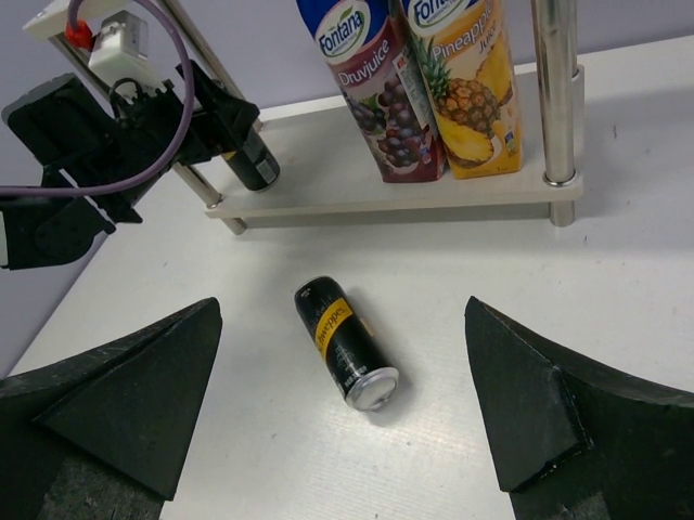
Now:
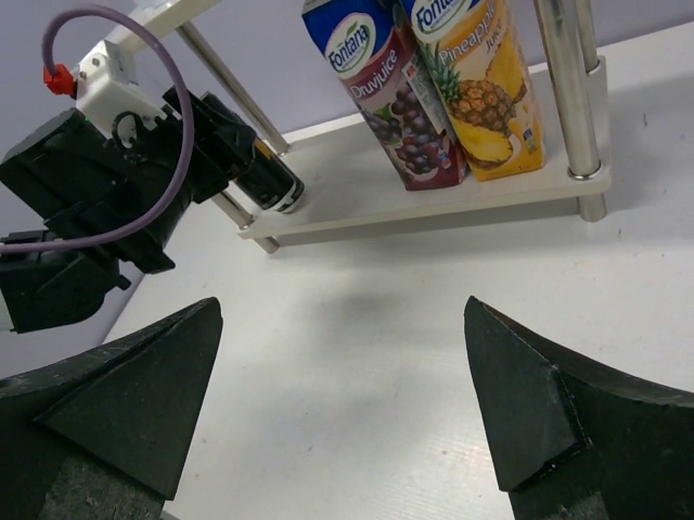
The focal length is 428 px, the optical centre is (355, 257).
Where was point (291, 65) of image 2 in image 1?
[268, 39]
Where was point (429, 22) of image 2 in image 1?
[426, 16]
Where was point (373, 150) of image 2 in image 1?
[351, 137]
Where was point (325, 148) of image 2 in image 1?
[301, 131]
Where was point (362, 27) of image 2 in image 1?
[357, 13]
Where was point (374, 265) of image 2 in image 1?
[346, 254]
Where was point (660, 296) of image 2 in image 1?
[619, 302]
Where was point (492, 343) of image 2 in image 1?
on the gripper
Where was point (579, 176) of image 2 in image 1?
[554, 182]
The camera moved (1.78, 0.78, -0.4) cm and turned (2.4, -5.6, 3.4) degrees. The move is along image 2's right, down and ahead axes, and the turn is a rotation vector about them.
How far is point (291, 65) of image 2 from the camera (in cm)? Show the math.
Match in image 1: (268, 39)
Lens distortion: small
Without the rotation = (268, 39) rotated by (-2.4, 5.6, -3.4) degrees = (300, 68)
Disparity in x = 300 - 291 = 9 px, too small to triangulate
Depth by eye ≈ 77.8 cm
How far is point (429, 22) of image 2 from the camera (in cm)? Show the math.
Match in image 1: (426, 16)
Lens distortion: small
Without the rotation = (426, 16) rotated by (-2.4, 5.6, -3.4) degrees = (454, 30)
Disparity in x = 454 - 429 = 25 px
Pixels from centre = 454 - 355 = 99 px
Depth = (focal length × move right - pixels from centre × move ahead) / disparity = (428 × 1.78 - 99 × (-0.4)) / 25 = (761.84 - (-39.6)) / 25 = 801.44 / 25 = 32.1 cm
